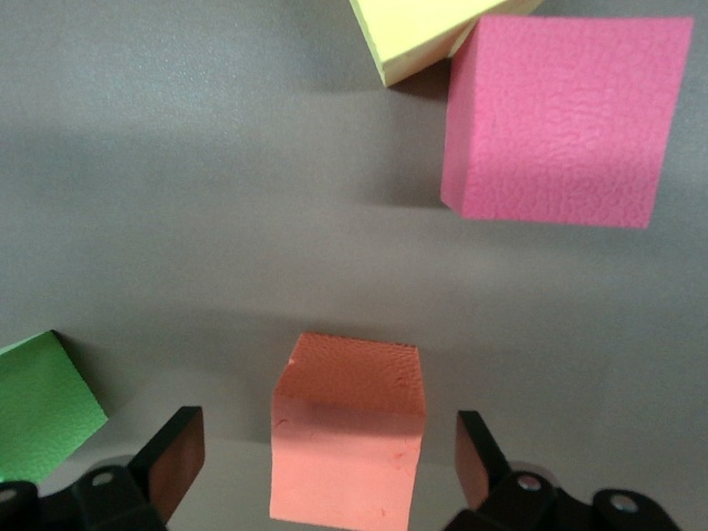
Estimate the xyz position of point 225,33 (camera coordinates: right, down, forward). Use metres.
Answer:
(-0.057, -0.102, 0.183)

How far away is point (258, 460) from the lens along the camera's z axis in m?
0.246

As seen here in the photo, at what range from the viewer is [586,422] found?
223mm

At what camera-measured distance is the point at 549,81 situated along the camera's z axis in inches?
4.96

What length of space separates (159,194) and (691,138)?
0.788 feet

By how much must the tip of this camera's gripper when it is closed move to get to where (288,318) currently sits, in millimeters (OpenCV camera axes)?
(-25, -38, 55)

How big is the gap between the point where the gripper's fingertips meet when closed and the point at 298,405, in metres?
0.016

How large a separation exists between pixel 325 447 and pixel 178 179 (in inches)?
5.45

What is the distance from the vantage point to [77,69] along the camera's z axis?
192mm

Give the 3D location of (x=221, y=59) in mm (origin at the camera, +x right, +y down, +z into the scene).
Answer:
(-59, -92, 186)

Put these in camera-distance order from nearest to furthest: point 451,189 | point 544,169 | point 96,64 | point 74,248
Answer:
point 544,169 → point 451,189 → point 96,64 → point 74,248

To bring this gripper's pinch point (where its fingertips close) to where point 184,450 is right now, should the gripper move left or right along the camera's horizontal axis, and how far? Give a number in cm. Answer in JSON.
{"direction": "left", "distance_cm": 4.4}

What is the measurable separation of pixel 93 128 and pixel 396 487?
0.209 meters

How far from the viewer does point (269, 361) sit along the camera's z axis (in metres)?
0.227

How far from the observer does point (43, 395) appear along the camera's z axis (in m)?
0.213

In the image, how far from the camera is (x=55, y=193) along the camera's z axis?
209mm

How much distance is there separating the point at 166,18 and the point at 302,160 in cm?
8.3

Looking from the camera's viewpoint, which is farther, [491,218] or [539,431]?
[539,431]

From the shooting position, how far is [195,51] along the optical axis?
0.611 feet

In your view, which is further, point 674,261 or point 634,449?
point 634,449

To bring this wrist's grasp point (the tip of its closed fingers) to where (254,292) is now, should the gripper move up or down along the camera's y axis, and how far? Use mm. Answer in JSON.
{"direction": "up", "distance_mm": 51}

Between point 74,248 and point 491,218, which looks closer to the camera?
point 491,218

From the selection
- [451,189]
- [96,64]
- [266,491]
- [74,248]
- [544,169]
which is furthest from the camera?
[266,491]

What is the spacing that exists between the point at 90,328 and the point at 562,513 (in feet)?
0.763

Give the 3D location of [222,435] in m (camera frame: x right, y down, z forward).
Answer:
(-0.076, 0.094, 0.242)

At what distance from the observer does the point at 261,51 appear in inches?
7.25

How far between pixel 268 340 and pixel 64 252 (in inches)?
4.45
